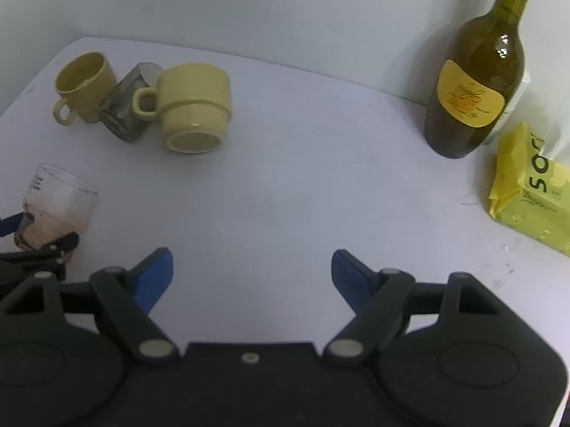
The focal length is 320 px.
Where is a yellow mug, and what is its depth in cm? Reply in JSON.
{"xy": [191, 96], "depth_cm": 31.7}
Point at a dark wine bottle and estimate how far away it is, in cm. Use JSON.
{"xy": [481, 72], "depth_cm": 23.8}
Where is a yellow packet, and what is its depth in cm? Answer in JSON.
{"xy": [518, 196], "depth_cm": 25.1}
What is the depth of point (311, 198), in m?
0.346
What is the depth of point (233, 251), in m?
0.324
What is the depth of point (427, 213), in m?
0.316
